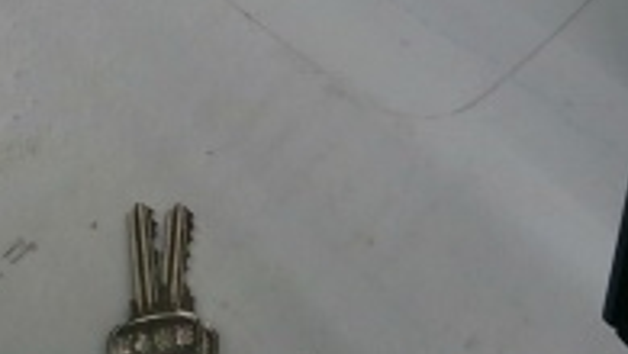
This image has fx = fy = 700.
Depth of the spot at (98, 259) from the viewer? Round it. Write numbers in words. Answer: eighteen centimetres
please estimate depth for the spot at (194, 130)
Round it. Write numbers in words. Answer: twenty centimetres
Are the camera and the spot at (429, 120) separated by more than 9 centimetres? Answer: yes
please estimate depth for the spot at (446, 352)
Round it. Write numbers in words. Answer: eighteen centimetres
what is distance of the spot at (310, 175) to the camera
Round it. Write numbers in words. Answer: twenty centimetres
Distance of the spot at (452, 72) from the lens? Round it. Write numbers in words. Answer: twenty-two centimetres
